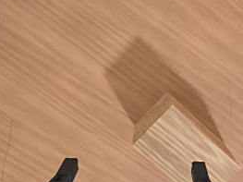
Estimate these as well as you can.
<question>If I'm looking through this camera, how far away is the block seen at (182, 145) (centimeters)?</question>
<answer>Close to 19.6 cm.</answer>
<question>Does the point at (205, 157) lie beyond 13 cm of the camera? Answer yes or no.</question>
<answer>yes</answer>
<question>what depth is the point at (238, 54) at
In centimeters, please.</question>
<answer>Depth: 21.9 cm.</answer>
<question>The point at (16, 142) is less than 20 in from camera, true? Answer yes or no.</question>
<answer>yes</answer>
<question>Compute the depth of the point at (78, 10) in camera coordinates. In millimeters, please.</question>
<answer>Depth: 221 mm.</answer>
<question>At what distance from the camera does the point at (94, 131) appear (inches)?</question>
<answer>The point at (94, 131) sits about 9.5 in away.</answer>
